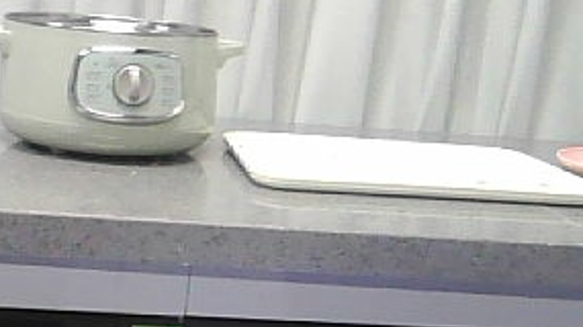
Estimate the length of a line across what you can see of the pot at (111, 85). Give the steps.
Physical size ~ 23.1 cm
Edge pixels: (1, 78), (216, 92)
Size in the image = sqrt((216 - 1)**2 + (92 - 78)**2) = 215 px
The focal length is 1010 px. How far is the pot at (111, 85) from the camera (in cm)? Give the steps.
Distance = focal length * physical size / size in the image = 1010 * 23.1 / 215 = 108.5 cm
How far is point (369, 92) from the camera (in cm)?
149.2
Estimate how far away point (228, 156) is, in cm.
116.3
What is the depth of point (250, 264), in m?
0.880
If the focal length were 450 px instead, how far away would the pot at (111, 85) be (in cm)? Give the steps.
Distance = focal length * physical size / size in the image = 450 * 23.1 / 215 = 48.3 cm
